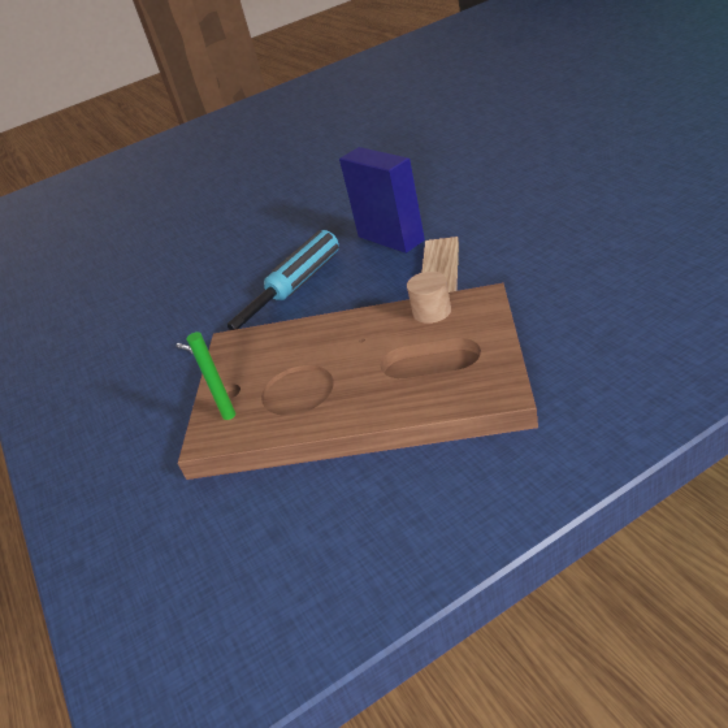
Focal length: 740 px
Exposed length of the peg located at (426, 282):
2 cm
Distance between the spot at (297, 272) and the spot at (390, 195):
9 cm
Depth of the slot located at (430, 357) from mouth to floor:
1 cm
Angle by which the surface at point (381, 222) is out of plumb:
0°
